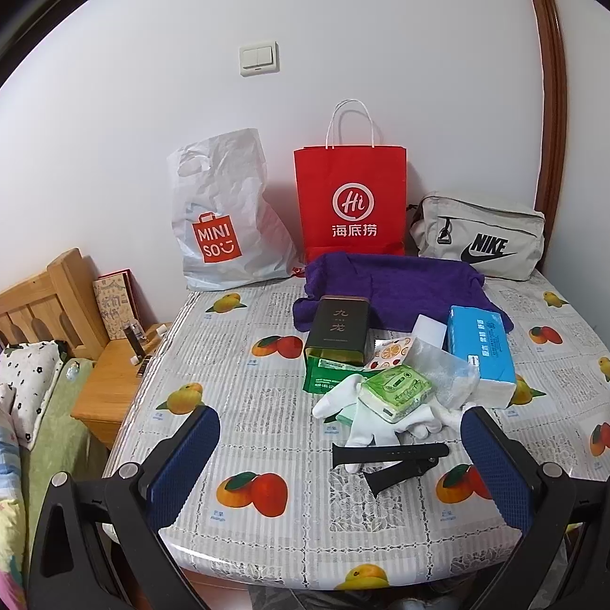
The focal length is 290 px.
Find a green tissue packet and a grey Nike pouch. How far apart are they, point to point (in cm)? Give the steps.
Green tissue packet: at (398, 392), depth: about 30.4 cm
Grey Nike pouch: at (482, 235), depth: about 57.9 cm
Gap in the image plane: about 38.2 cm
Depth gap = 57.9 - 30.4 = 27.5 cm
Total distance = sqrt(gap in the image plane^2 + depth gap^2) = sqrt(38.2^2 + 27.5^2) = 47.1 cm
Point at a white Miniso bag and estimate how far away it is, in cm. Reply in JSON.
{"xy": [224, 221], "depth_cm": 47.4}
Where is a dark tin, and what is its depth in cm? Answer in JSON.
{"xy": [341, 331], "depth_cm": 38.7}
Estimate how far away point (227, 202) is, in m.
0.460
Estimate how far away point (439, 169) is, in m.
0.637
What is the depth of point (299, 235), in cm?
70.1
